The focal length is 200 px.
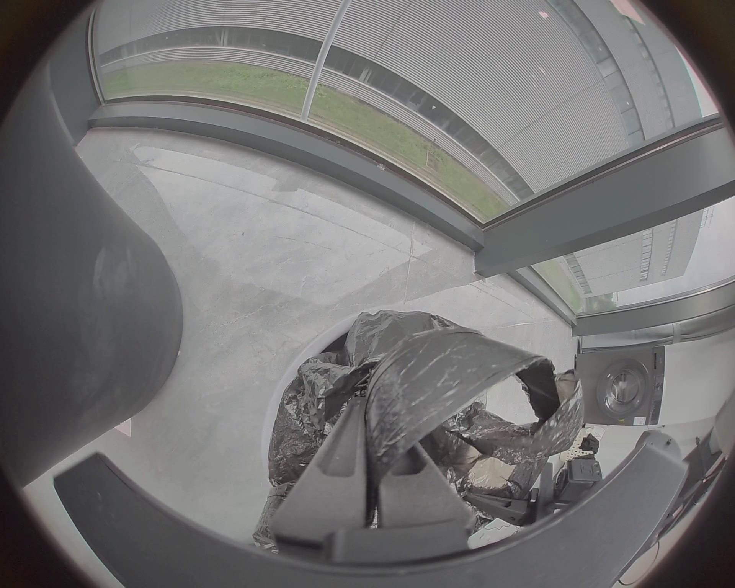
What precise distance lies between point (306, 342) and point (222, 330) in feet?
0.498

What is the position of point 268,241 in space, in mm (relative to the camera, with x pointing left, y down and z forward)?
(191, -105, 351)

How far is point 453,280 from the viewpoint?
1.794 feet

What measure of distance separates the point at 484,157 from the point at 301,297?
0.547m

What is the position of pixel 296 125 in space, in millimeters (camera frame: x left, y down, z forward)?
(169, -404, 364)

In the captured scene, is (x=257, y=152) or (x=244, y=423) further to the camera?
(x=257, y=152)

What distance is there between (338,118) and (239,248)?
36.7 centimetres

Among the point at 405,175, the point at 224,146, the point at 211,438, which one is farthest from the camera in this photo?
the point at 405,175

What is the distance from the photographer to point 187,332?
0.262 meters

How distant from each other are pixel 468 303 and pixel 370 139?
526 mm

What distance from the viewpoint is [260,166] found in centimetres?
36.1

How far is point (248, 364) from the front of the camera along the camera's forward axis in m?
0.301

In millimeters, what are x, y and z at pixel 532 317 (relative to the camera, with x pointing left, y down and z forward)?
(-783, 105, 773)

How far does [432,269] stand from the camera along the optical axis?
1.703ft

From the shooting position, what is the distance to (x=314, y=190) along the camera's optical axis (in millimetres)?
409

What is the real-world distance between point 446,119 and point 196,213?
0.555m

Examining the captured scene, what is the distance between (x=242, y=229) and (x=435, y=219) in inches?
18.63

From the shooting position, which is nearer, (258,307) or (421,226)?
(258,307)

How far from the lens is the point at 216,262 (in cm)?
30.3

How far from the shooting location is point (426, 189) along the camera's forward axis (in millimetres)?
501

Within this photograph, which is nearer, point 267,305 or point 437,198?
point 267,305

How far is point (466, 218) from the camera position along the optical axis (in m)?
0.559

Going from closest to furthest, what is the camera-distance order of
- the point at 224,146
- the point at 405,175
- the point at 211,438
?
the point at 211,438
the point at 224,146
the point at 405,175
